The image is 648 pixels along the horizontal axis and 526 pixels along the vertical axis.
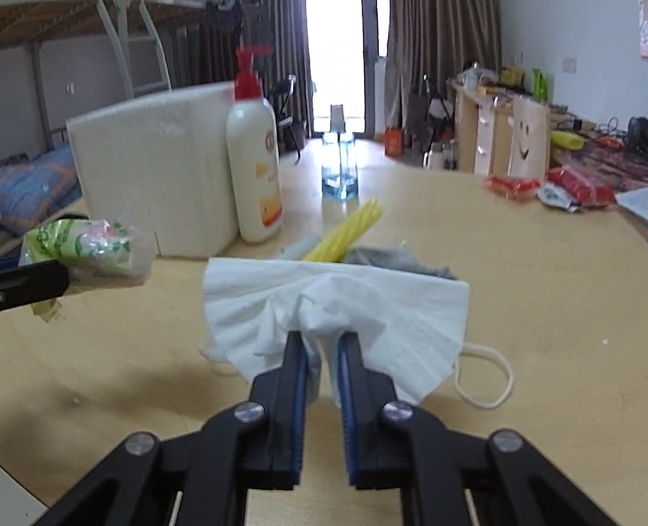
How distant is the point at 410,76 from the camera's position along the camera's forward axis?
10.169 feet

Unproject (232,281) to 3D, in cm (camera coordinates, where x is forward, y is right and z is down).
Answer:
(14.8, -3.8, 0.8)

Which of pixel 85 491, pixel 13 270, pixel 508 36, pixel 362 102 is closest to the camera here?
pixel 85 491

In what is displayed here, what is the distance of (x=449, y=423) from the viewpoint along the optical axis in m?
0.186

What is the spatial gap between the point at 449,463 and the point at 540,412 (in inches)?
6.74

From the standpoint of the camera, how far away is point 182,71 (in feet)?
11.442

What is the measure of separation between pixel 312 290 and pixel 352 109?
392.0cm

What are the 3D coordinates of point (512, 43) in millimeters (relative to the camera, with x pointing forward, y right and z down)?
(2379, 1655, -1896)

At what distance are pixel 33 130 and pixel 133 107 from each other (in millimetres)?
2611

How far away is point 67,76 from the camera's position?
6.598 ft

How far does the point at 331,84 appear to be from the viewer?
354.3 centimetres

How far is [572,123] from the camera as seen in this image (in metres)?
0.966

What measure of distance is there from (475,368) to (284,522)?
15.4 centimetres

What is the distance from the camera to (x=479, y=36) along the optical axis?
108.16 inches

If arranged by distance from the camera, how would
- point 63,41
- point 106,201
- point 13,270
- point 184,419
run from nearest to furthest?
point 13,270, point 184,419, point 106,201, point 63,41

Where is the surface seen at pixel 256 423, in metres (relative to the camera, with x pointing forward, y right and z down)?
(0.075, -0.015, 0.037)

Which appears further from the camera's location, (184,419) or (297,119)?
(297,119)

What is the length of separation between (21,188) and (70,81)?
1730 mm

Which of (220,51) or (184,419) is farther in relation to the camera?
(220,51)

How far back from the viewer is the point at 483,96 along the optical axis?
1777mm

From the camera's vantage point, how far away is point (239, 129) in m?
0.312

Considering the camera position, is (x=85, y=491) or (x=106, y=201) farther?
(x=106, y=201)

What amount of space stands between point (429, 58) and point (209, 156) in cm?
347.9
